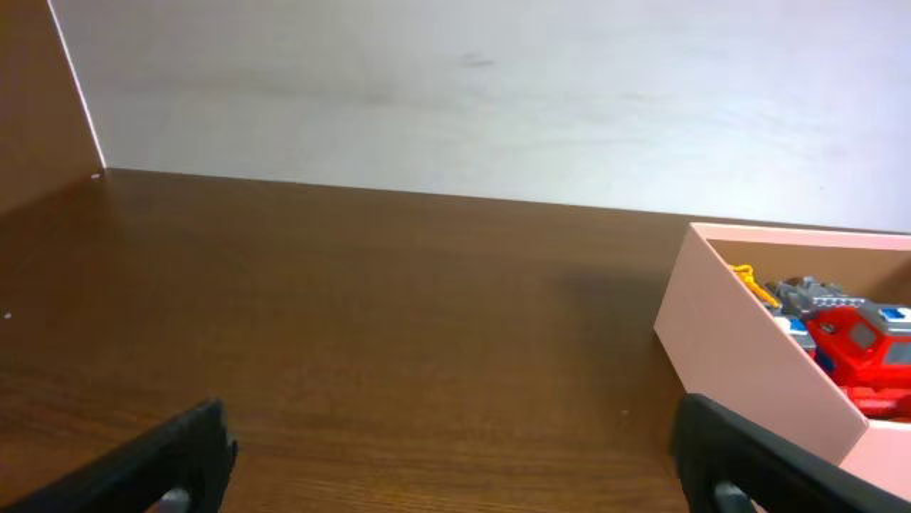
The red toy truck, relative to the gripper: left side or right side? Hmm, right.
